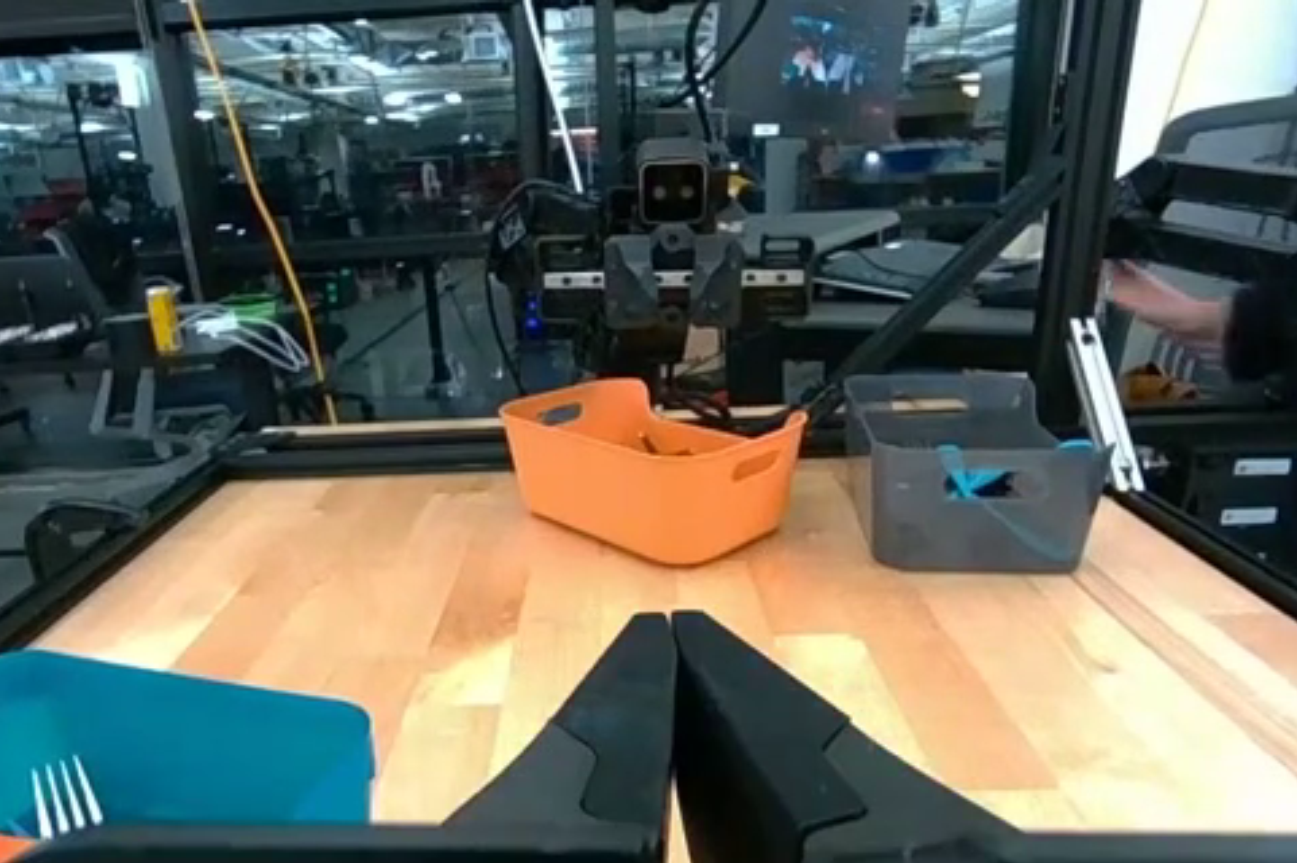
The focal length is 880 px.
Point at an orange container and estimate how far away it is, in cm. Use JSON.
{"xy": [667, 486], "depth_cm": 53.0}
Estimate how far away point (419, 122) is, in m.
3.448
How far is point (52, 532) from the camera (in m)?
0.620
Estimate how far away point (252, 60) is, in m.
3.346
